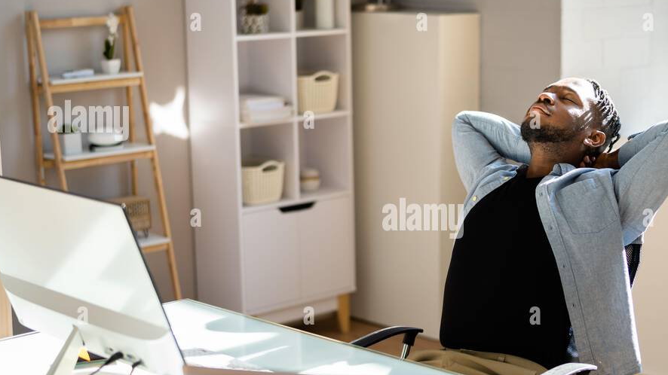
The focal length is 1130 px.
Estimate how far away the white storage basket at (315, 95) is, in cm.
462.9
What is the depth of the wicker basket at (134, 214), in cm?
424.6
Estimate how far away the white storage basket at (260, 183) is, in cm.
451.6
